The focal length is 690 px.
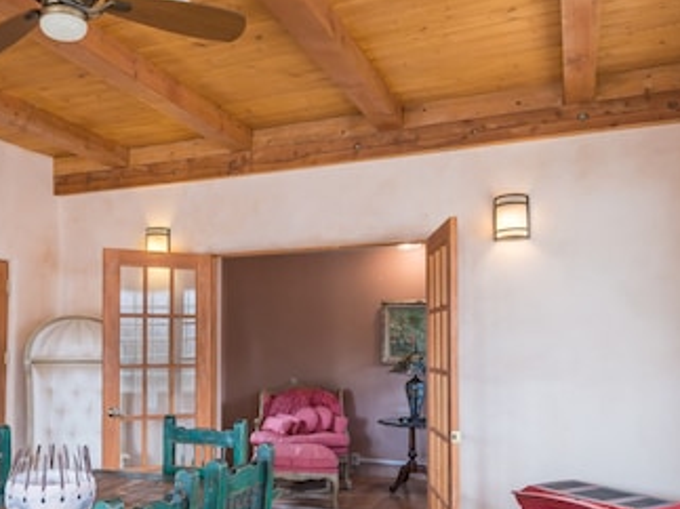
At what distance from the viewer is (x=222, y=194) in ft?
15.9

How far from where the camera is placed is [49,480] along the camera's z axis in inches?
78.9

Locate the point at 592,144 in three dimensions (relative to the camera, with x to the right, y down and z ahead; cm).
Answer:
(133, -58, 412)

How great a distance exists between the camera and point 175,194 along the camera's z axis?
496 cm

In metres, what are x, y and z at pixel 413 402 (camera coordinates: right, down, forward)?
(0.68, 1.43, 6.73)

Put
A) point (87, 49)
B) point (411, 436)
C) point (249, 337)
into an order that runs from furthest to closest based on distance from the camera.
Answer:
1. point (249, 337)
2. point (411, 436)
3. point (87, 49)

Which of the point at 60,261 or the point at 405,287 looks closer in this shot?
the point at 60,261

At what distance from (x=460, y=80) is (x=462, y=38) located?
0.56 meters

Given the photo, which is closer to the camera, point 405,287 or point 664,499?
point 664,499

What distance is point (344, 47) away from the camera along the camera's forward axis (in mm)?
3249

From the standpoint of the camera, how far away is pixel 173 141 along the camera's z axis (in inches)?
195

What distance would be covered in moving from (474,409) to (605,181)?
1.42 meters

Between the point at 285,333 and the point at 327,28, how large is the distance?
510cm

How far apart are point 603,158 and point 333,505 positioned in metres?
3.16

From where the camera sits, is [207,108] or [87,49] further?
[207,108]

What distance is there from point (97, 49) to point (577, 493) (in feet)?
10.1

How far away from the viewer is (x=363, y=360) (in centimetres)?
748

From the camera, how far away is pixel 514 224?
13.4 feet

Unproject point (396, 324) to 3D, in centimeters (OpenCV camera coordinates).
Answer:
(56, 75, 740)

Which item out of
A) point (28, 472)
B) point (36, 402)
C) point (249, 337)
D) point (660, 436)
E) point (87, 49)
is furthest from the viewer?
point (249, 337)

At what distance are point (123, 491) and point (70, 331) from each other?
2.55 meters

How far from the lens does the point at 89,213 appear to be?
5.16 meters

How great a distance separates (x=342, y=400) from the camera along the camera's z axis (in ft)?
23.8
